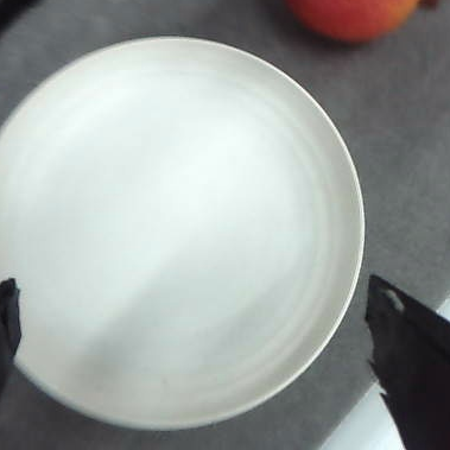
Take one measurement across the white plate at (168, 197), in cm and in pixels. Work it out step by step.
True size ≈ 19.2 cm
Edges: (75, 62), (263, 401)
Apparent size = √((263 − 75)² + (401 − 62)²) = 388 px
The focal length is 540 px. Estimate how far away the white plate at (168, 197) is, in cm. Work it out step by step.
Depth = focal length × true size / apparent size = 540 × 19.2 / 388 = 26.7 cm
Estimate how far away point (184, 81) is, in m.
0.292
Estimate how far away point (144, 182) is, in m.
0.290
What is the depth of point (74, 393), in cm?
25.9
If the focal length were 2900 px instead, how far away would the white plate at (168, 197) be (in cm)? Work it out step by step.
Depth = focal length × true size / apparent size = 2900 × 19.2 / 388 = 143.5 cm
